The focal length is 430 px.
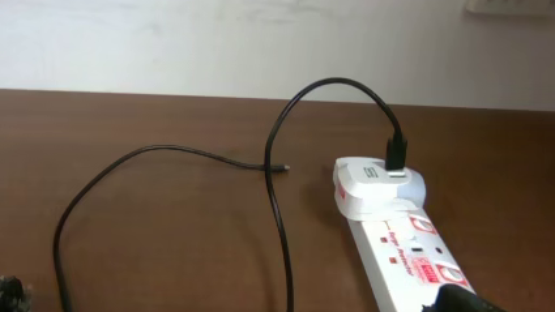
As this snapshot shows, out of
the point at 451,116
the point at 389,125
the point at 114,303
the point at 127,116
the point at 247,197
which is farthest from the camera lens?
the point at 451,116

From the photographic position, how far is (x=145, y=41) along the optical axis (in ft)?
1.883

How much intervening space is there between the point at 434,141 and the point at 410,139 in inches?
1.15

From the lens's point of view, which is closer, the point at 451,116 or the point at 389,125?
the point at 389,125

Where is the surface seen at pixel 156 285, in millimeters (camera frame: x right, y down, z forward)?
(-91, 97, 311)

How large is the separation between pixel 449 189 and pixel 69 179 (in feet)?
1.297

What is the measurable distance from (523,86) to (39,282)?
27.15 inches

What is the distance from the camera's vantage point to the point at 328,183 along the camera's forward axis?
1.498 feet

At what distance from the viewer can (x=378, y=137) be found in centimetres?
56.0

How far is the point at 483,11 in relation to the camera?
60.0cm

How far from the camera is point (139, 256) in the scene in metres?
0.334

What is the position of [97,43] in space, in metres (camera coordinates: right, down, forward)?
(-0.253, -0.158, 0.567)

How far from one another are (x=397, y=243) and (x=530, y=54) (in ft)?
1.526

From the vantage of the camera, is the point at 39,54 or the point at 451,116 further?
the point at 451,116

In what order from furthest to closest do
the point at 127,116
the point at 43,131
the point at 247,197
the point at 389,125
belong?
the point at 389,125, the point at 127,116, the point at 43,131, the point at 247,197

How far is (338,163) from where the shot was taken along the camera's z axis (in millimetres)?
405

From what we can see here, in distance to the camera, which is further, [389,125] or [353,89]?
[353,89]

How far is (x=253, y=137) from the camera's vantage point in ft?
1.732

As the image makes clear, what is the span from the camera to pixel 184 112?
57.0cm

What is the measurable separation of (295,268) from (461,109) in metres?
0.450

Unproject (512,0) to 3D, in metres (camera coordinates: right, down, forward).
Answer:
(0.314, -0.209, 0.597)

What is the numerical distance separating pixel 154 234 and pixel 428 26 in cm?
47.5

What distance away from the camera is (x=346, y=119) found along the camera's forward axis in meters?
0.599
